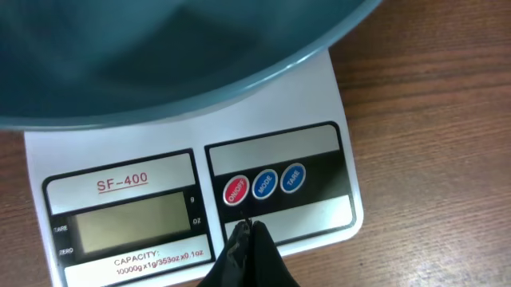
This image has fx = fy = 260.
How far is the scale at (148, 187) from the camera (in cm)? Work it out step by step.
True size ≈ 15.2 cm
Opposite edges: (39, 225), (349, 142)
Size in the image = √((349 − 39)² + (225 − 142)²) = 321 px
Distance = focal length × true size / size in the image = 260 × 15.2 / 321 = 12.3 cm
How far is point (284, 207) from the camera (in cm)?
12.9
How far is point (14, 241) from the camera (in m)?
0.131
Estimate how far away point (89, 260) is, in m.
0.118
